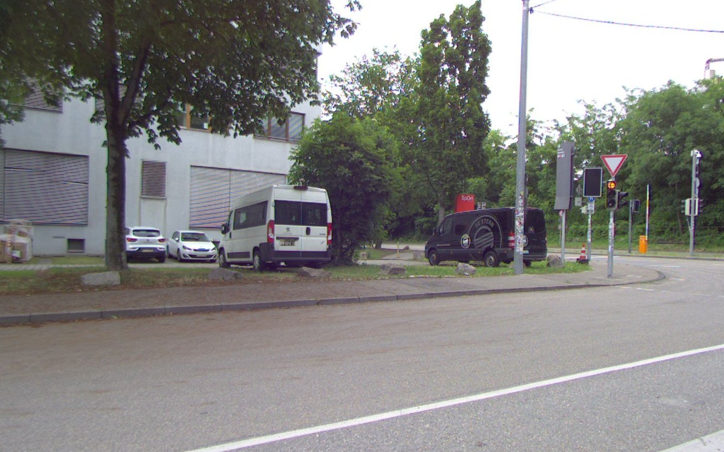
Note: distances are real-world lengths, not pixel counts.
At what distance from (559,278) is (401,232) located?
55.7 meters

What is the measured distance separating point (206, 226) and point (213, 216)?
69 cm

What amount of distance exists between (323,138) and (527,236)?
850 cm

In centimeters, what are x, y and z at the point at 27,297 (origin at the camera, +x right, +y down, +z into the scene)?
(-605, 124, 909)

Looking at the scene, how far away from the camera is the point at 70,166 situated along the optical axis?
25.5 m

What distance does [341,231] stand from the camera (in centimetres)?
1834

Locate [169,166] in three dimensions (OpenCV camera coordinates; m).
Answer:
(-10.60, -3.15, 27.86)

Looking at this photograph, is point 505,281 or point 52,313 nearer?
point 52,313

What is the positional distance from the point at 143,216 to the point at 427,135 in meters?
15.9

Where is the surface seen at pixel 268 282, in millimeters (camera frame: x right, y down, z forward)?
(-2239, 1288, 11934)

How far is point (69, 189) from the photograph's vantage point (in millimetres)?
25449

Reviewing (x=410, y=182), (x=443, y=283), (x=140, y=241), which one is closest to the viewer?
(x=443, y=283)

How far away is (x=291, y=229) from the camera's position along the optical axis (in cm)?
1436

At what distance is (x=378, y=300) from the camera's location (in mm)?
10696

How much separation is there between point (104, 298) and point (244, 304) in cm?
254

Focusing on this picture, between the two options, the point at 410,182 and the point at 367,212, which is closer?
the point at 367,212

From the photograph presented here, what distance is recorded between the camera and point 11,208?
24.2 meters

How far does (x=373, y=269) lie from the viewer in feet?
49.0

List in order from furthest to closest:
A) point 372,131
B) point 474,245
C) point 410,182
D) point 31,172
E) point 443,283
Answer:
1. point 410,182
2. point 31,172
3. point 474,245
4. point 372,131
5. point 443,283

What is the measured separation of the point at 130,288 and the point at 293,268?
4965mm

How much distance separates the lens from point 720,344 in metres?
6.78

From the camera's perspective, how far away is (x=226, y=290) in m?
10.7

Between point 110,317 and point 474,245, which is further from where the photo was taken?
point 474,245
